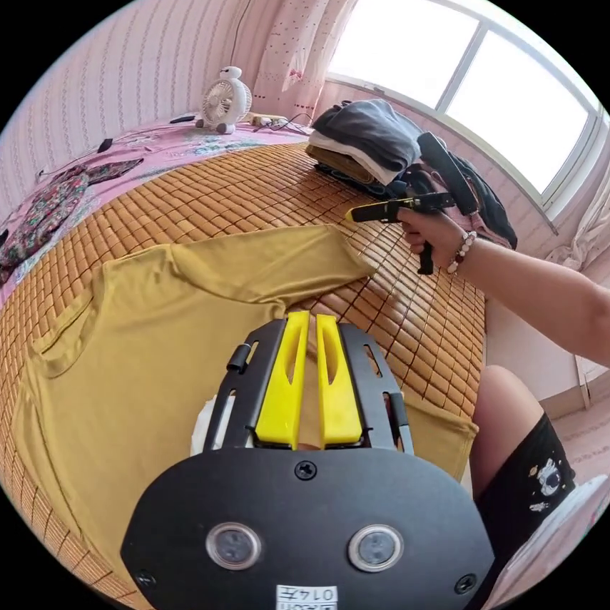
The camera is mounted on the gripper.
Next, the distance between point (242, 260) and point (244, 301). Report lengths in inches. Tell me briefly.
The straight-line distance between point (242, 260) and point (244, 301) is 2.9 inches.
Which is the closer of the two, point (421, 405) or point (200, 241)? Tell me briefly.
For point (421, 405) versus point (200, 241), closer to the camera is point (421, 405).
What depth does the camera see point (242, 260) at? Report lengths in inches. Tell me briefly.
In this image, the depth of point (242, 260) is roughly 11.6 inches.
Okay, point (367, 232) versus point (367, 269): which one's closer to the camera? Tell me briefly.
Comparing point (367, 232) with point (367, 269), the nearer to the camera is point (367, 269).
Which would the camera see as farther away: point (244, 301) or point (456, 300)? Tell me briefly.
Comparing how far point (244, 301) and point (456, 300) are from the camera, the farther is point (456, 300).
